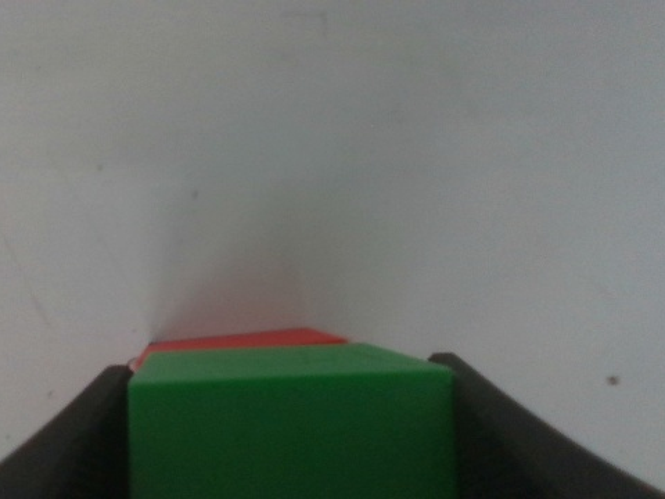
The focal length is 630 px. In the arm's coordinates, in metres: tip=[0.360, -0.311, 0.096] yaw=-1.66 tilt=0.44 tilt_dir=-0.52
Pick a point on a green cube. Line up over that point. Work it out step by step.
Green cube: at (295, 422)
Where the gripper would land: (280, 413)
Error right in the image: about -0.002 m
Error up in the image: about 0.003 m
Image right, in the arm's axes = (cos(yaw), sin(yaw)) = (cos(-1.66), sin(-1.66)) = (-0.089, -0.996)
Image up, in the arm's axes = (-sin(yaw), cos(yaw)) = (0.996, -0.089)
Move = error right * image right + error up * image up = -0.002 * (-0.089, -0.996) + 0.003 * (0.996, -0.089) = (0.003, 0.002) m
Target = tip + move = (0.360, -0.311) + (0.003, 0.002) = (0.363, -0.309) m
Distance to move = sqrt(0.003^2 + 0.002^2) = 0.004 m
Lined up to begin with (within 0.02 m)? 0.004 < 0.02, so yes
